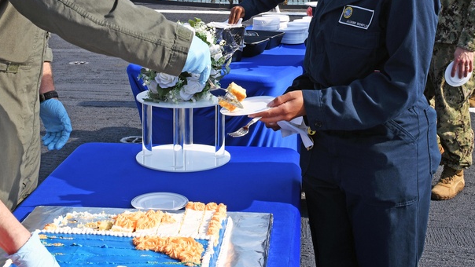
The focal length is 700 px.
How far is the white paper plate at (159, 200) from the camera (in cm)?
204.7
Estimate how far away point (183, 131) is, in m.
2.469
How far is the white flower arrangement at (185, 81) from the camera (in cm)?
236.1
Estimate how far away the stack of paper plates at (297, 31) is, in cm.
481.6
